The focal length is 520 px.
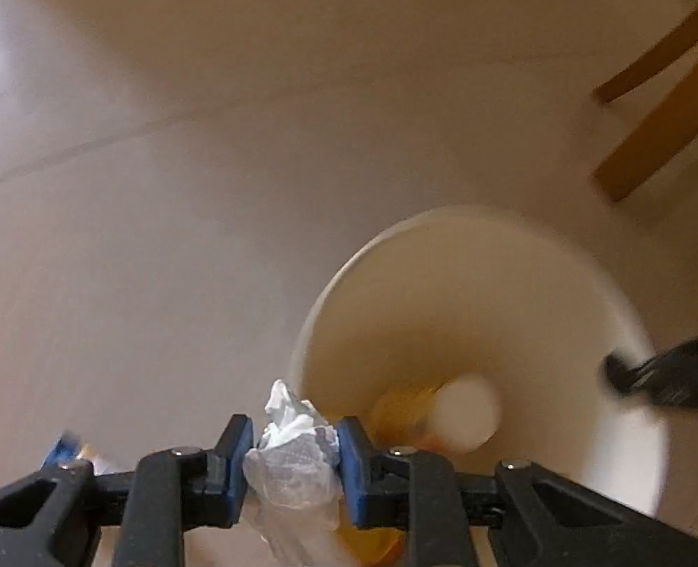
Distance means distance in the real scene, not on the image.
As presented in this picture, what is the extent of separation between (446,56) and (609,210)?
311 millimetres

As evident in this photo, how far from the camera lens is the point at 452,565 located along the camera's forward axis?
64mm

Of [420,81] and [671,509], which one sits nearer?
[671,509]

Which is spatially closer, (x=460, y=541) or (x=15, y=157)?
(x=460, y=541)

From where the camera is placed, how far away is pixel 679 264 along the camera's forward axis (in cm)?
62.2

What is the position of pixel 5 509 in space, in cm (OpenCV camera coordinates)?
(-6.0, 4.0, 7.1)

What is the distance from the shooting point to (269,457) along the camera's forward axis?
0.12 metres

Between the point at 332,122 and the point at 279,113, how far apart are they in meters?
0.07

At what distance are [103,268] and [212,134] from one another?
0.669ft

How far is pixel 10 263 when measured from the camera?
1.528 ft

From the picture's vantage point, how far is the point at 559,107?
697 mm

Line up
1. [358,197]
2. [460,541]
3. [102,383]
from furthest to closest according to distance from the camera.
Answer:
[358,197], [102,383], [460,541]

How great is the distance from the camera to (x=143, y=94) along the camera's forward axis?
0.58 meters

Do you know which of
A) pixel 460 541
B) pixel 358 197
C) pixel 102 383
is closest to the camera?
pixel 460 541

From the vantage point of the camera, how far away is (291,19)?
2.213 feet

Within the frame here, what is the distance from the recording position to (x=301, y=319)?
50.8 centimetres

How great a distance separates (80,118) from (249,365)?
14.47 inches

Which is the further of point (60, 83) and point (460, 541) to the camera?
point (60, 83)

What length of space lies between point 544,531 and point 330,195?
19.97 inches

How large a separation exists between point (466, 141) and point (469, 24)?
0.886 feet

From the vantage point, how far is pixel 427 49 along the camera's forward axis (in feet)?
2.27

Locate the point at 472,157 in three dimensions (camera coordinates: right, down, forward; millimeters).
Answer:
(154, -154, 613)

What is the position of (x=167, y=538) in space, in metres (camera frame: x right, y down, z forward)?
(-0.027, 0.039, 0.069)
